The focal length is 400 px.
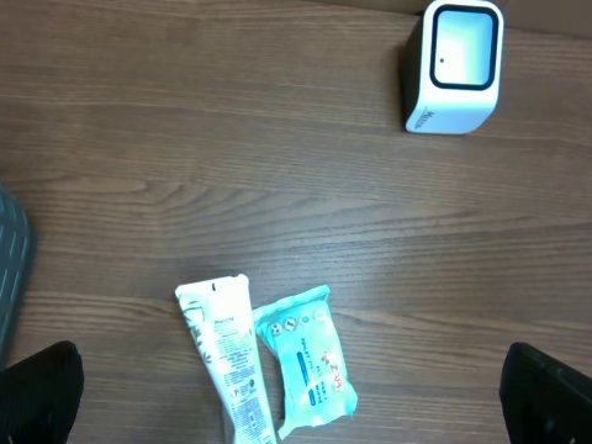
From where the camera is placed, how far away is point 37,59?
1.448 ft

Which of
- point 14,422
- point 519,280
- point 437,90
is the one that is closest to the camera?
point 14,422

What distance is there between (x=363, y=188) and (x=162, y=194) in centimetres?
22.2

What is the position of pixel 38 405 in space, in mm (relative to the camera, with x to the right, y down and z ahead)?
(-51, 36, 77)

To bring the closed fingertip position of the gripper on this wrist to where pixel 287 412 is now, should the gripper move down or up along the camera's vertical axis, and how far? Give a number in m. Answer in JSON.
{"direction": "down", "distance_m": 0.140}

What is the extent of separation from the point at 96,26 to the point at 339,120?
0.998ft

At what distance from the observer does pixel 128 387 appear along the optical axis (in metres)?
0.38

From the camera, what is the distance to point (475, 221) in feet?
1.52

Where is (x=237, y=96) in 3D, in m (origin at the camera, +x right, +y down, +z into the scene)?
(-0.068, -0.145, 0.461)

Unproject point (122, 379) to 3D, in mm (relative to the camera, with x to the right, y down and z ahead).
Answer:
(-169, 153, 382)

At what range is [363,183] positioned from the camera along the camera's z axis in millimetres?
457

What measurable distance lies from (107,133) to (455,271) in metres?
0.41

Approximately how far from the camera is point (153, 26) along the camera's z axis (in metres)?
0.47

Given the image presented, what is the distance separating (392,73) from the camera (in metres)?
0.49

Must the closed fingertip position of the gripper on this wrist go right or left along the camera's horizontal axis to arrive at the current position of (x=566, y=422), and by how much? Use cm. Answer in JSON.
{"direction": "right", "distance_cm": 5.1}

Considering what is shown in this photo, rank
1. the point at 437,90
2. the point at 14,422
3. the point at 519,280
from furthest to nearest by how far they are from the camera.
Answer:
the point at 519,280
the point at 437,90
the point at 14,422

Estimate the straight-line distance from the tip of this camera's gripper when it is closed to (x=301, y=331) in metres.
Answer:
0.30

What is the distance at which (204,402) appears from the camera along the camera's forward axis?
38.7 cm

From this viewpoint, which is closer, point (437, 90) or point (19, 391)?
point (19, 391)

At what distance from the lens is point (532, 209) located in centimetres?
47.7

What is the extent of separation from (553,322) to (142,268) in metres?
0.45

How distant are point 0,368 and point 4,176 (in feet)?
0.63

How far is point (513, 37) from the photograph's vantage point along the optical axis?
527mm

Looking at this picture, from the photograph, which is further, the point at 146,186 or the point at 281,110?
the point at 281,110

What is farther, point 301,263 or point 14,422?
point 301,263

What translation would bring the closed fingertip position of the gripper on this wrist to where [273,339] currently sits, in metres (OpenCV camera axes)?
(-0.019, 0.079, 0.288)

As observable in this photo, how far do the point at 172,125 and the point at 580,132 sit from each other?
50.0cm
